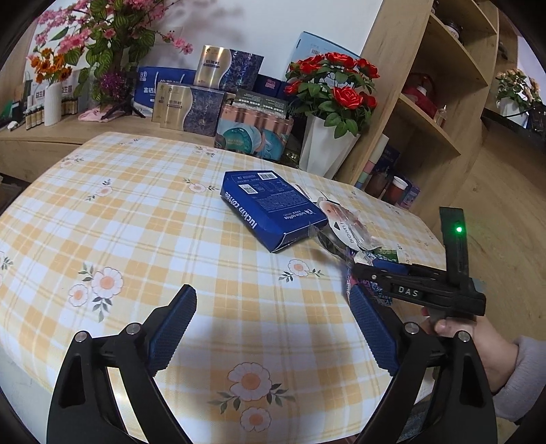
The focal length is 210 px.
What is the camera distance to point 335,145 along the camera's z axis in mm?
567

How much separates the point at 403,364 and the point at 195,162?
46.5 centimetres

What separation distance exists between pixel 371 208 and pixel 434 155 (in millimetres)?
515

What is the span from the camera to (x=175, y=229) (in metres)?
0.260

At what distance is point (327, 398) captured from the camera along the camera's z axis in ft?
0.492

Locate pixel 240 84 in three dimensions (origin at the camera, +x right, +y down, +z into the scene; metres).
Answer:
(-0.105, -0.487, 0.594)

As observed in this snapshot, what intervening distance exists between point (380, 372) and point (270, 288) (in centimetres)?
17.8

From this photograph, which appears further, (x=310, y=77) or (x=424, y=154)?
(x=424, y=154)

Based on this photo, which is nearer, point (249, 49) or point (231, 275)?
point (231, 275)

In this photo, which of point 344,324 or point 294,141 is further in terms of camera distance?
point 294,141

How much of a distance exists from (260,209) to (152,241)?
0.149 m

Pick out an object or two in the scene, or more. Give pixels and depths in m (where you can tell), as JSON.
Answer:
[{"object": "pink blossom arrangement", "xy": [102, 38]}, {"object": "checked tablecloth", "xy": [137, 222], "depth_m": 0.241}, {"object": "vase rise wooden shelves", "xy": [440, 102]}]

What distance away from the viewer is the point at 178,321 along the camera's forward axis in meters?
0.086

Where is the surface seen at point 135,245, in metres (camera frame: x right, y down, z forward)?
(-0.164, 0.023, 0.215)

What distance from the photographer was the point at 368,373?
0.593 ft

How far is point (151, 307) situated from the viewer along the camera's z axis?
6.68 inches

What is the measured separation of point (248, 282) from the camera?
23.8cm

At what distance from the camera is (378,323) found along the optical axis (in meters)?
0.077
